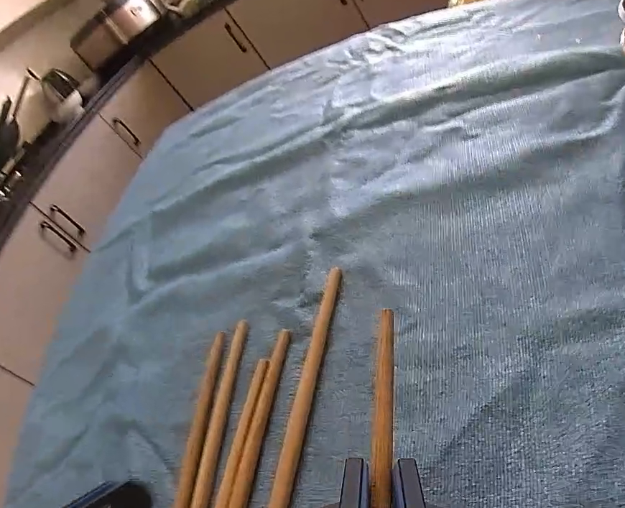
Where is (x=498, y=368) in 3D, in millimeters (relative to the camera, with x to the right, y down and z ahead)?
(69, 41, 149)

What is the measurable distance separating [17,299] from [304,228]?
0.936m

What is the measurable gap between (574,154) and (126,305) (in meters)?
0.320

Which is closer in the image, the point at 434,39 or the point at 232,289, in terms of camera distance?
the point at 232,289

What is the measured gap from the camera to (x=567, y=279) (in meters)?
0.157

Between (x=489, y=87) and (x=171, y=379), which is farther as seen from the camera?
(x=489, y=87)

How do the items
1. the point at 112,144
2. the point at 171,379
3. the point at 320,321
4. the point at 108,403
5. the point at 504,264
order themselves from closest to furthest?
1. the point at 504,264
2. the point at 320,321
3. the point at 171,379
4. the point at 108,403
5. the point at 112,144

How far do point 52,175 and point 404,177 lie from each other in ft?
3.643

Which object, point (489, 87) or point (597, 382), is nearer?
point (597, 382)

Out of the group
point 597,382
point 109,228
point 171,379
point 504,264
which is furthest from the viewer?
point 109,228

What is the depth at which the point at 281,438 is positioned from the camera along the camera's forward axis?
177 mm

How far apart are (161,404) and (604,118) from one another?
0.981 feet

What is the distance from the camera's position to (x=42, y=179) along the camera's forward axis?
1.006 meters

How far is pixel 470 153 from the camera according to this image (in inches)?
9.19

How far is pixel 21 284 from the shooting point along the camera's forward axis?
0.897 meters

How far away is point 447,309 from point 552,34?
0.270 metres

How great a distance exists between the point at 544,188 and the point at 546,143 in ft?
0.121

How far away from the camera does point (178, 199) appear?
0.390 meters

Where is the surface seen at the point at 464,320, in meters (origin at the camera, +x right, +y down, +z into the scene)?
(0.061, 0.026, 0.170)

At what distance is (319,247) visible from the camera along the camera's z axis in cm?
24.3

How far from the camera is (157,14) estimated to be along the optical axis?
4.777ft

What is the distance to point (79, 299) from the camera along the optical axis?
1.280 ft

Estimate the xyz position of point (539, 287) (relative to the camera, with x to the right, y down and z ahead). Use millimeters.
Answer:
(91, 11, 161)
